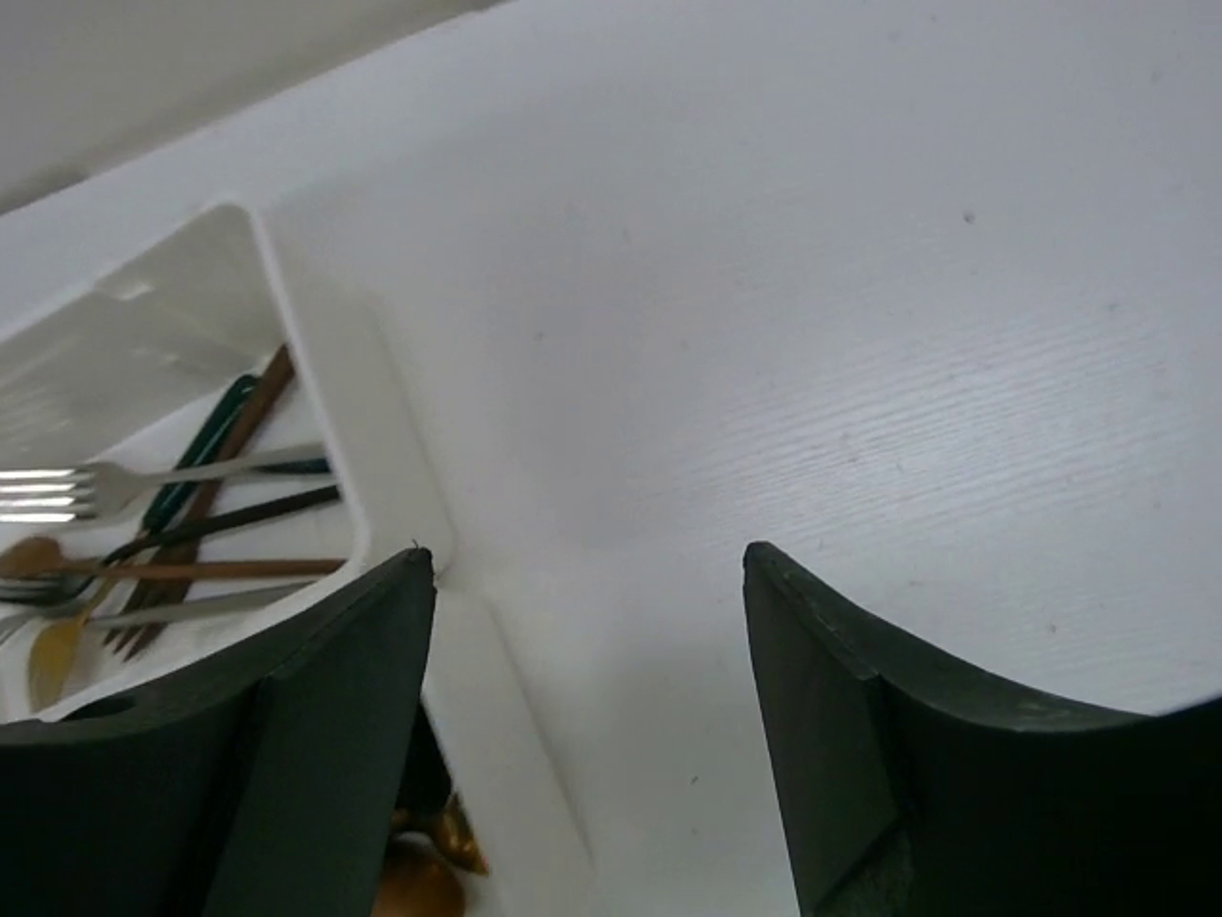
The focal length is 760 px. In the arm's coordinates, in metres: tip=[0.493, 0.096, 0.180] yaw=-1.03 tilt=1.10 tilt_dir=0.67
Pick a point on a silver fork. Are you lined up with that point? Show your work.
Silver fork: at (96, 488)
Going straight down, the gripper lands at: (697, 590)
Gap right in the image: about -0.264 m
Gap up in the image: about 0.048 m
Image right, in the arm's axes = (cos(yaw), sin(yaw)) = (cos(-1.03), sin(-1.03)) = (0.515, -0.857)
Image up, in the arm's axes = (-sin(yaw), cos(yaw)) = (0.857, 0.515)
Move = gap right * image right + gap up * image up = -0.264 * (0.515, -0.857) + 0.048 * (0.857, 0.515) = (-0.095, 0.251) m
Target = tip + move = (0.493, 0.096) + (-0.095, 0.251) = (0.398, 0.347) m
Distance to move = sqrt((-0.095)^2 + 0.251^2) = 0.268 m
Lined up (within 0.02 m)? 0.268 >= 0.02, so no
